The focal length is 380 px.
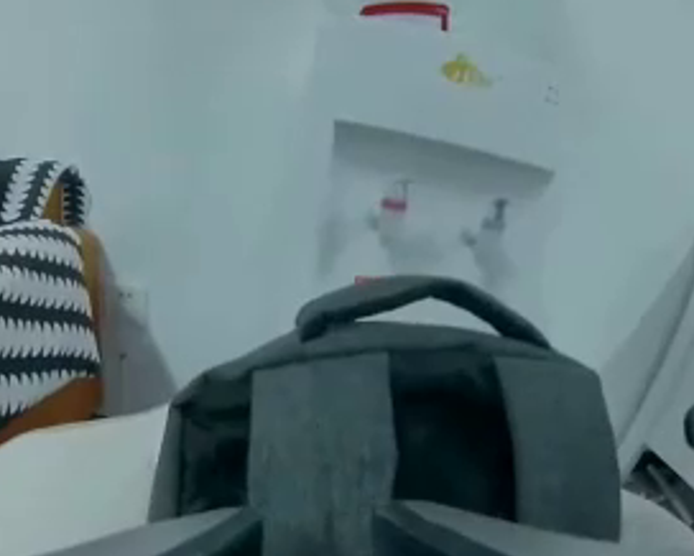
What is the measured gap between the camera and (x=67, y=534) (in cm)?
18.5

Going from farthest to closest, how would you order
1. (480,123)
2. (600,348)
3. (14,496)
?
(600,348) → (480,123) → (14,496)

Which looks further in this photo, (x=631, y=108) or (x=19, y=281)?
(x=631, y=108)

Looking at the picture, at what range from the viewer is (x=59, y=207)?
1.935ft

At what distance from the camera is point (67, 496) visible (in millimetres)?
209

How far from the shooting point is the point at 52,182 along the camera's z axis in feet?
1.83

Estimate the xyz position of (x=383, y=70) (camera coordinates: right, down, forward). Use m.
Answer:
(0.036, -0.193, 0.339)

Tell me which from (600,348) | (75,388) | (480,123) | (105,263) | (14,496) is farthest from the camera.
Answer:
(600,348)

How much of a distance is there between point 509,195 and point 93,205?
2.245 ft

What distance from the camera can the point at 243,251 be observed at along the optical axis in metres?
0.69

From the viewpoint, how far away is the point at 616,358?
88.2cm

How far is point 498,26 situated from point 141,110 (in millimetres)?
571

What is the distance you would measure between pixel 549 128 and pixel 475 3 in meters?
0.17

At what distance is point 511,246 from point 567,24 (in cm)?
57.0

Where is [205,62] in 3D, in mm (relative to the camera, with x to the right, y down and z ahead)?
(-235, -375, 594)

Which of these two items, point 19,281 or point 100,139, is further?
point 100,139

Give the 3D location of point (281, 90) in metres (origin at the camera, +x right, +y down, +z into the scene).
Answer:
(-0.106, -0.322, 0.623)

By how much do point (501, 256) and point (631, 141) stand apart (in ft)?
1.96

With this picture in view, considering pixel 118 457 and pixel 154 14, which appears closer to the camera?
pixel 118 457

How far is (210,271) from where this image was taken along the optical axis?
689mm

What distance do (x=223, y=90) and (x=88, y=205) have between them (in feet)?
1.07

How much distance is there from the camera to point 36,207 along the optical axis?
537 mm

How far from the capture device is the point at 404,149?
367mm
